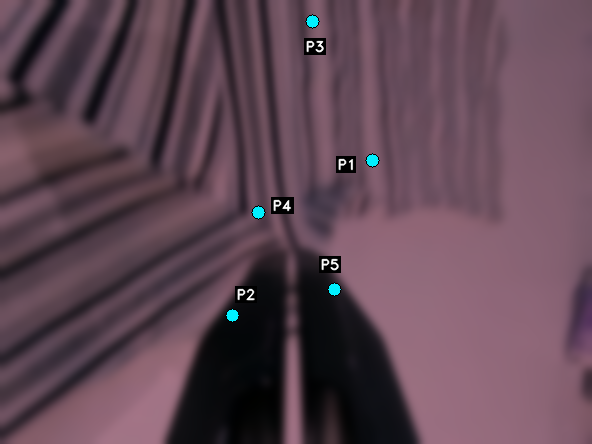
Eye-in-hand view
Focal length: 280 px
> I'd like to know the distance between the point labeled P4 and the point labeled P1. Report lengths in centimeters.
9.5
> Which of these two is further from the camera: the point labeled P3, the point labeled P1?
point labeled P1
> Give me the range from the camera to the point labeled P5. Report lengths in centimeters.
6.9
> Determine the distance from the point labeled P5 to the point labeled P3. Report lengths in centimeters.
15.5
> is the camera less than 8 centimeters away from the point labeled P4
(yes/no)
No
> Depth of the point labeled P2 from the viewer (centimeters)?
6.4
